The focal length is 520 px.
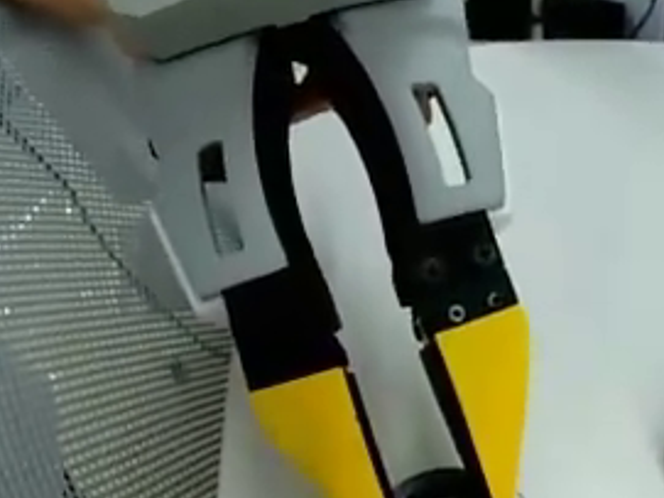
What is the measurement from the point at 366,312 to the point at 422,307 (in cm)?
9.8

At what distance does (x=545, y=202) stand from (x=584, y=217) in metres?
0.023

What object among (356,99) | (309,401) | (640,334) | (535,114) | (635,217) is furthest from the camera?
(535,114)

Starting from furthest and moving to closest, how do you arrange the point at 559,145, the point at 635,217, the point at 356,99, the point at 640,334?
the point at 559,145, the point at 635,217, the point at 640,334, the point at 356,99

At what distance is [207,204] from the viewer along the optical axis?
11.5 centimetres

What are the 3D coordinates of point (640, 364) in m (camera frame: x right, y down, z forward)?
(0.105, 0.039, 0.152)

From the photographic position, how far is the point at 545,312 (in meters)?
0.183

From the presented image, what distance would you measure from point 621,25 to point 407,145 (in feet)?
6.963

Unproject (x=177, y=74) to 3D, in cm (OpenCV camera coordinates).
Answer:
(-3.9, -4.2, 11.8)

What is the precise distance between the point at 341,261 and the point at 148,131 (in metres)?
0.132

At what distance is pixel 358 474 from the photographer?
10.1cm

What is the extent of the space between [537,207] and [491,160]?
0.148 m

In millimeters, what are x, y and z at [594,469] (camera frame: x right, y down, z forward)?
(74, 64, 126)

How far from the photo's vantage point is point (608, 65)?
441mm

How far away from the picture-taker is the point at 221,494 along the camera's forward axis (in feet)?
0.487

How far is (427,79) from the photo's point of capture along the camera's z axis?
113mm

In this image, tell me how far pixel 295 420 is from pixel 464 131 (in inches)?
2.85

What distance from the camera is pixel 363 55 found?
11.5 cm

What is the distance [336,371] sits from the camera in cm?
10.2

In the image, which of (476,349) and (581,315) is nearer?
(476,349)

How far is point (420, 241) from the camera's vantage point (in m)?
0.109

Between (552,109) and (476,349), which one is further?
(552,109)

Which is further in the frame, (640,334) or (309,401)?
(640,334)
